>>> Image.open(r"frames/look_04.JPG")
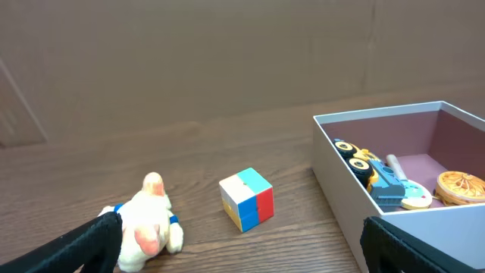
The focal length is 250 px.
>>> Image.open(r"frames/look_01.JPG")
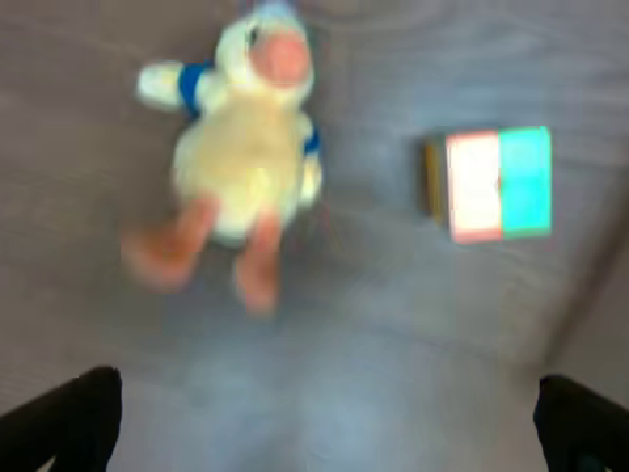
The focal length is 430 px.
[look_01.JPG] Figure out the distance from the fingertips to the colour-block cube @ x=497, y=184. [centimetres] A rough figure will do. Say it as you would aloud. Sixteen centimetres
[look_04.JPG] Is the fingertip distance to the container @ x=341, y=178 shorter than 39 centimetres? Yes
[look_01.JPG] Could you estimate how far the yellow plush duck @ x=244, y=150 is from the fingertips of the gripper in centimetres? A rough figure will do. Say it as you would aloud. Fourteen centimetres
